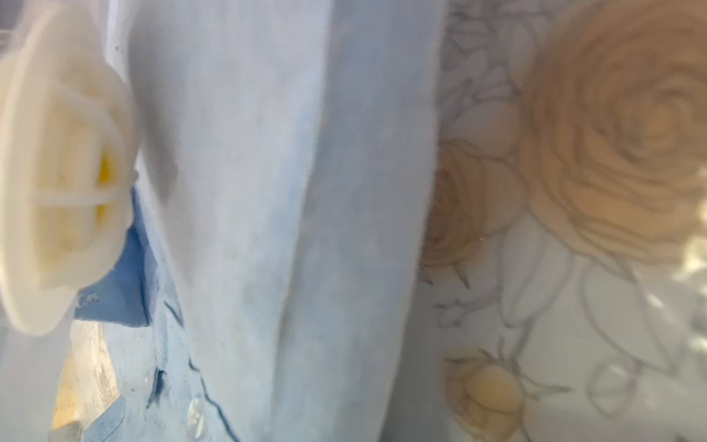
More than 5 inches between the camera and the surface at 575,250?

No

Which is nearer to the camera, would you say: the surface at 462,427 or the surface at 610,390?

surface at 610,390

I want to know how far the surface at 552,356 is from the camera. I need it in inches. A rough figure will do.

3

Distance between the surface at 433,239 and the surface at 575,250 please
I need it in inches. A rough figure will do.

1

